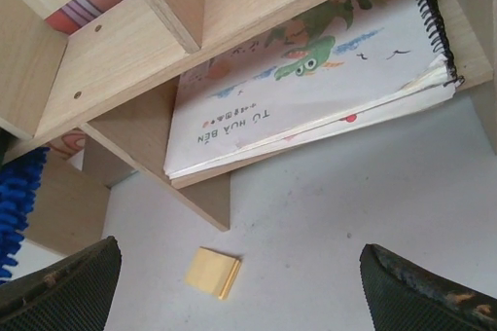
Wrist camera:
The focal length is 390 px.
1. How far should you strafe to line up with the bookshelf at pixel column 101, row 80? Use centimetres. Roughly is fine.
12 centimetres left
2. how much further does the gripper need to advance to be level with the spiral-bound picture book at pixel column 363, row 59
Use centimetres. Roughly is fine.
About 23 centimetres
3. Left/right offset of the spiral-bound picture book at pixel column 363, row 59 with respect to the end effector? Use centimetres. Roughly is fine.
10 centimetres right
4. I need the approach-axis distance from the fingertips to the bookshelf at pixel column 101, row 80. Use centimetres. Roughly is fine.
About 21 centimetres
